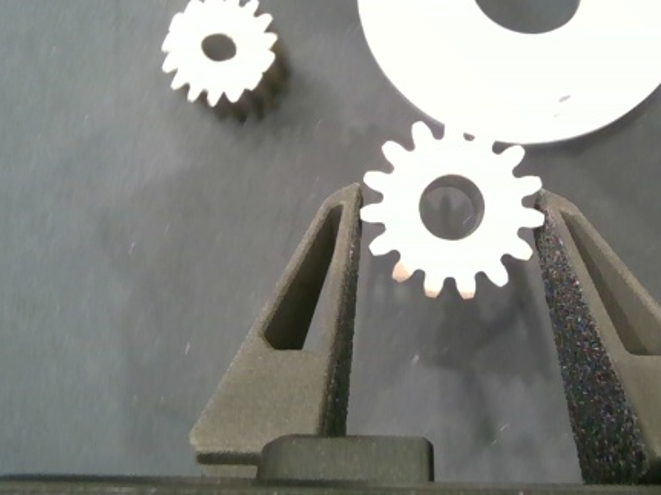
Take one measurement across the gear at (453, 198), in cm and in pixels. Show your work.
True size ≈ 3.7 cm
Edges: (428, 296), (469, 140)
Size in pixels = √((469 − 428)² + (296 − 140)²) = 161 px
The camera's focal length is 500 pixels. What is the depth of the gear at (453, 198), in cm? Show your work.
Distance from the camera = focal length × true size ÷ size in pixels = 500 × 3.7 ÷ 161 = 11.5 cm
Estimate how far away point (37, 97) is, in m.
0.21
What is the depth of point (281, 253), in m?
0.20
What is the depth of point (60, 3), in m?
0.21
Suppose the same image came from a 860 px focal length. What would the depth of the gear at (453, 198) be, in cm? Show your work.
Distance from the camera = focal length × true size ÷ size in pixels = 860 × 3.7 ÷ 161 = 19.8 cm
